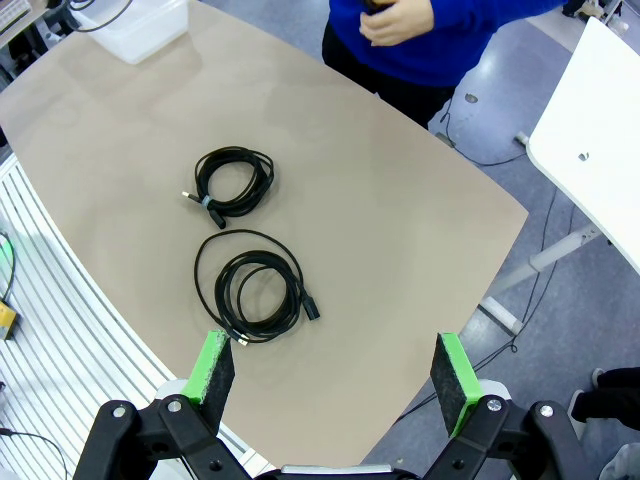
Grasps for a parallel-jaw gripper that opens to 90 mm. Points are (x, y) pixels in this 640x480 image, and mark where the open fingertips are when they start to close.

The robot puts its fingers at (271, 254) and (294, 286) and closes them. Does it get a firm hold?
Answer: No

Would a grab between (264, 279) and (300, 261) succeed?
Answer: Yes

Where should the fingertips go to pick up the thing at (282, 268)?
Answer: [[265, 306], [302, 331]]

